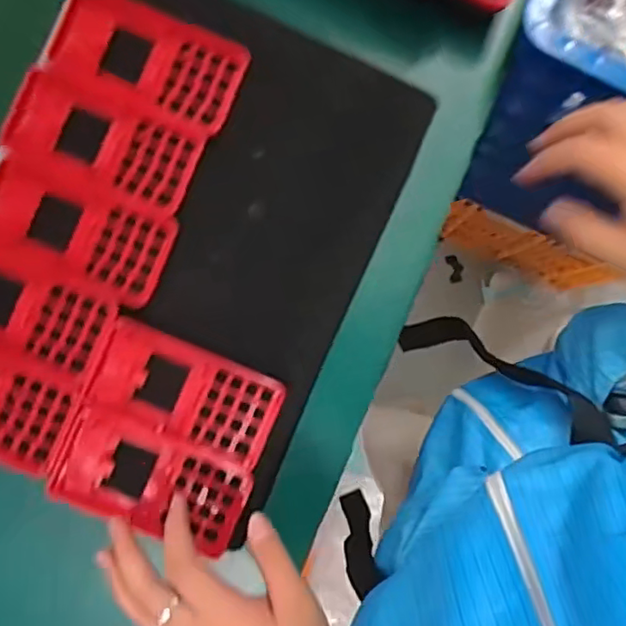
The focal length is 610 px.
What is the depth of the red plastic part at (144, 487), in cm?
40.9
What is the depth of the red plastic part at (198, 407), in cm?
41.0
